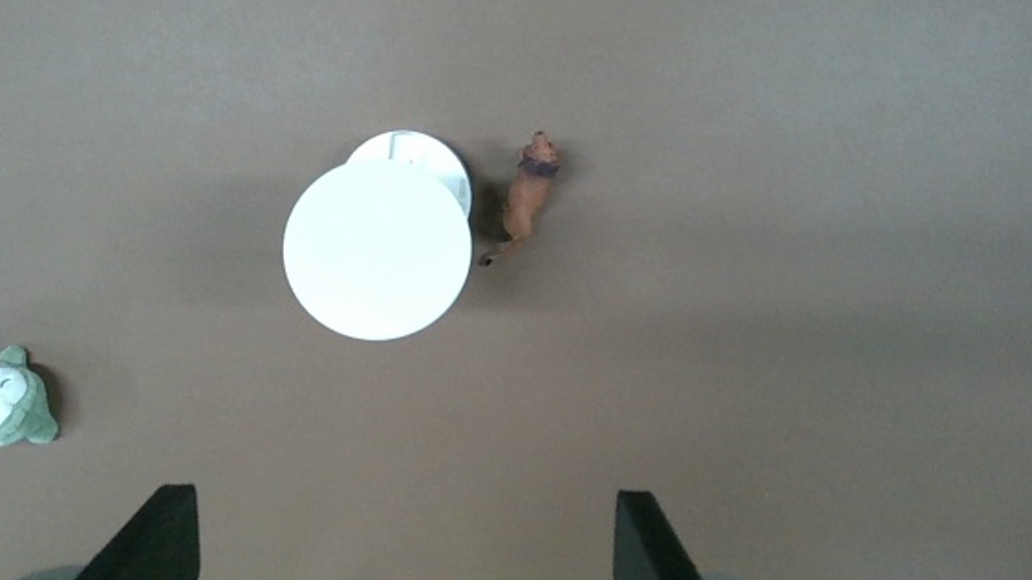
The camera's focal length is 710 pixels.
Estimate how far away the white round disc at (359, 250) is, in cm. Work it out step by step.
True size ≈ 11.5 cm
Edge pixels: (284, 250), (471, 250)
Apparent size = 471 - 284 = 187 px
Depth = focal length * true size / apparent size = 710 * 11.5 / 187 = 43.7 cm
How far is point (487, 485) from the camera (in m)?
0.696
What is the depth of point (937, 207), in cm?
63.7
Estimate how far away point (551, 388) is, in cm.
67.7
